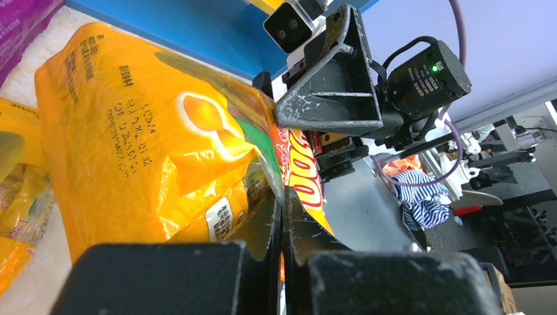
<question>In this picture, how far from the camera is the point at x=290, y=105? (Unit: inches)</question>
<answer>~6.5 inches</answer>
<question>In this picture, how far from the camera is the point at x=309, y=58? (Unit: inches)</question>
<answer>~9.5 inches</answer>
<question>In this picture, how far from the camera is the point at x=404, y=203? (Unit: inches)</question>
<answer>~32.6 inches</answer>
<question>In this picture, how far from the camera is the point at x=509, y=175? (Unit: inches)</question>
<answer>~166.9 inches</answer>
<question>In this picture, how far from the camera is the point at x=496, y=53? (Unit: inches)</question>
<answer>~22.1 inches</answer>
